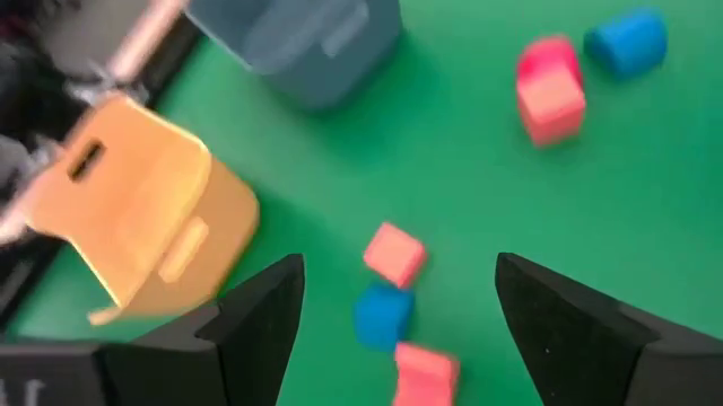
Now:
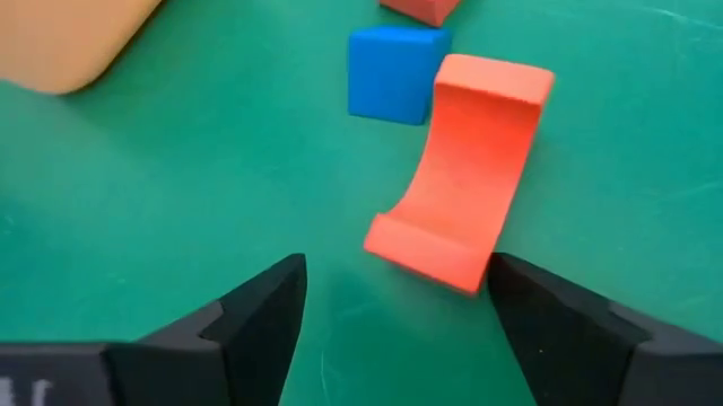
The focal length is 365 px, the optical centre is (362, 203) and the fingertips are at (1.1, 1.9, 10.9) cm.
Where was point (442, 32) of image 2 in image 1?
[405, 295]
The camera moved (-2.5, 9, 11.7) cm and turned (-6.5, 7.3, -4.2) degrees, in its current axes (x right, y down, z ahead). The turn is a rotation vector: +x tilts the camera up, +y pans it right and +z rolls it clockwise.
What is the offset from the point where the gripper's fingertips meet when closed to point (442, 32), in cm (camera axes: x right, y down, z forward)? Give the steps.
In image 1: (405, 295)
Lens distortion: small
Without the rotation = (405, 295) rotated by (6.5, -7.3, 4.2) degrees = (353, 253)
Shift in y = 253 − 32 = 221 px
Pixels from centre = 253 − 203 = 50 px
Depth = (focal length × move down − pixels from centre × move ahead) / shift = (365 × 9 − 50 × 11.7) / 221 = (3285 − 585) / 221 = 2700 / 221 = 12.2 cm
Right of the camera = (x − centre x) × depth / focal length = (442 − 362) × 12.2 / 365 = 2.7 cm
Down from the camera = (y − centre y) × depth / focal length = (32 − 203) × 12.2 / 365 = -5.7 cm
Offset = (right, down, depth) − fingertips = (2.7, -5.7, 12.2) − (1.1, 1.9, 10.9) = (1.6, -7.6, 1.3) cm
Is that point where the fingertips would close? no
